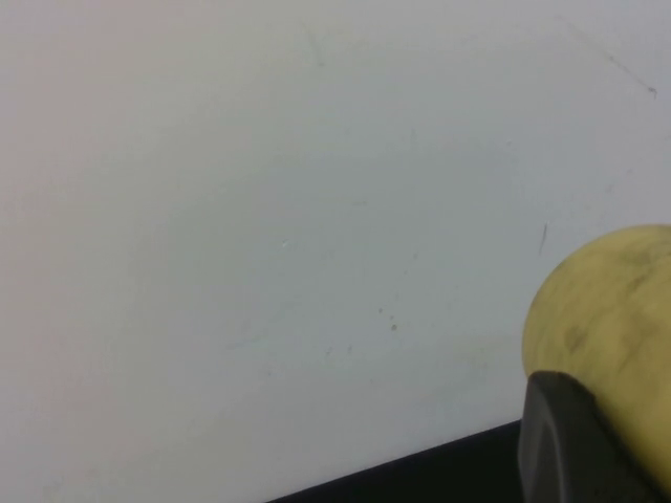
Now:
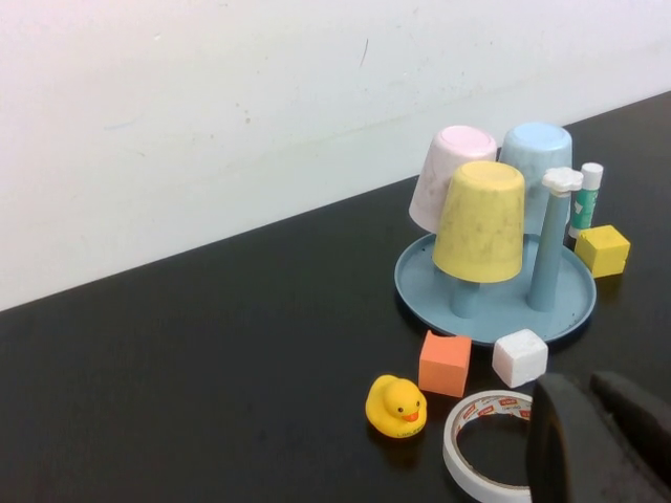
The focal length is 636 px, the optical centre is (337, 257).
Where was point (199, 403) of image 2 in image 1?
out of view
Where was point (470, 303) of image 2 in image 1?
out of view
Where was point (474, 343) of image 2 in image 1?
out of view
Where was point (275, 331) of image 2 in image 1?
out of view
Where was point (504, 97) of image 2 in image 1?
out of view
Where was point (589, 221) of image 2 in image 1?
out of view
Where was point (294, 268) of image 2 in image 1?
out of view
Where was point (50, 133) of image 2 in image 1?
[160, 364]
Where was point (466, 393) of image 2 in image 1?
out of view
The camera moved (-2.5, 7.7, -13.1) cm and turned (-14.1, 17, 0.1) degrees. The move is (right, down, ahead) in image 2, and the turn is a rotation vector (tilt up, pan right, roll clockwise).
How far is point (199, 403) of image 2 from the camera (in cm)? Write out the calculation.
Same point in image 1: out of view, so can't triangulate
Depth: about 53.0 cm
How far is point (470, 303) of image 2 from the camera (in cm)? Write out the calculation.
Same point in image 1: out of view, so can't triangulate
Depth: about 61.3 cm
